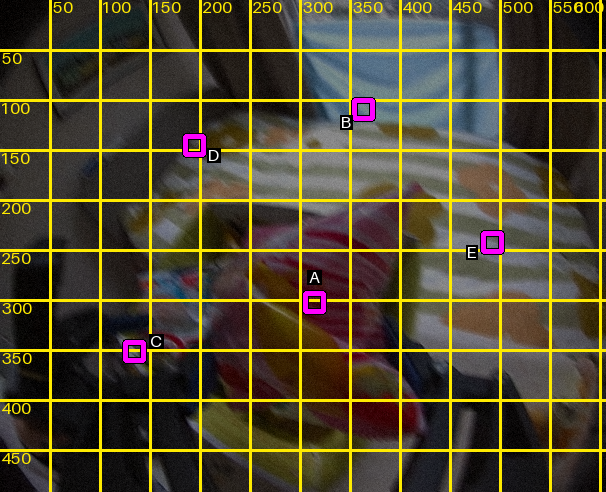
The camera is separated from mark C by 21.3 centimeters.
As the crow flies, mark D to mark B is 95.1 centimeters.
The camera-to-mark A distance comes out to 8.0 centimeters.
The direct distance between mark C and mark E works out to 78.8 centimeters.
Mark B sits 110.2 centimeters from the camera.
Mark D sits 103.0 centimeters from the camera.
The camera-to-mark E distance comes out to 47.9 centimeters.
